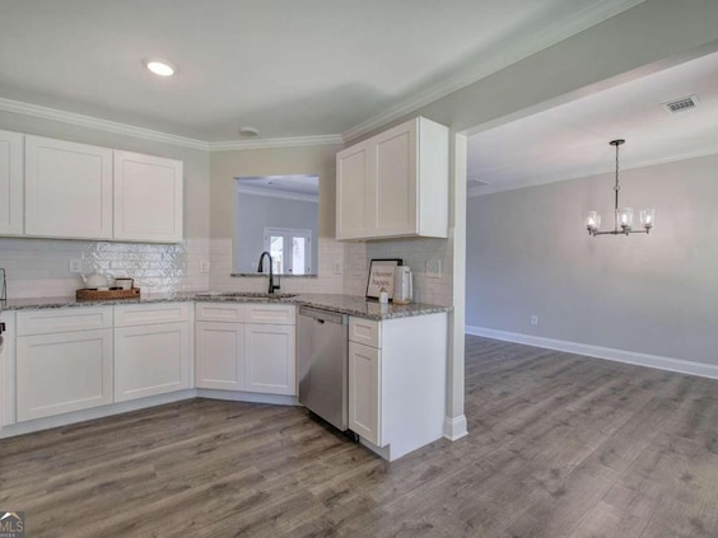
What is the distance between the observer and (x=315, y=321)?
8.73 feet

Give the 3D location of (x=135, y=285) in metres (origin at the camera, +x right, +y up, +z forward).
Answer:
(-2.06, -0.15, 3.26)

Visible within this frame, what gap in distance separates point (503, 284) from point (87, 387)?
17.8 ft

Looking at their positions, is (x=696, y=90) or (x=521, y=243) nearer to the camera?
(x=696, y=90)

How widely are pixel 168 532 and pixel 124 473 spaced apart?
65 centimetres

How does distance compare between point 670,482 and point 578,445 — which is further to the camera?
point 578,445

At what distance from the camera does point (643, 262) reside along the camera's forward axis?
4.42m

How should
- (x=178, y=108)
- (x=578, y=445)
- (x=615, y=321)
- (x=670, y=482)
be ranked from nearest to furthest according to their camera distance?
(x=670, y=482) < (x=578, y=445) < (x=178, y=108) < (x=615, y=321)

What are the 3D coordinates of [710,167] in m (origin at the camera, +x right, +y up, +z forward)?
(3.82, 1.11, 3.95)

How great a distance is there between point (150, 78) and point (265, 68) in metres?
0.83

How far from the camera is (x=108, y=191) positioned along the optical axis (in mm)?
2865

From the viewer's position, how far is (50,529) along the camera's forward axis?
1.55 metres

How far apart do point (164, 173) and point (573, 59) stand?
3.09m

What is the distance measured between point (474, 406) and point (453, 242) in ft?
4.94

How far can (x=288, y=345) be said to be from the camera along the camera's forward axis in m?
2.91

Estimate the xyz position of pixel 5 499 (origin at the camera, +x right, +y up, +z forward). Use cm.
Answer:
(-175, -114, 174)

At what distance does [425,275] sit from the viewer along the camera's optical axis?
2674 millimetres

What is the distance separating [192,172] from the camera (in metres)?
3.60

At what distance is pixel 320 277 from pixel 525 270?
3536 mm

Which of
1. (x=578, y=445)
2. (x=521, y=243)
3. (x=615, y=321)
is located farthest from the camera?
(x=521, y=243)

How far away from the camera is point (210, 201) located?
368 centimetres

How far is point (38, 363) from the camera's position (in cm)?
240

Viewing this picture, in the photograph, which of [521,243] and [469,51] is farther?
[521,243]
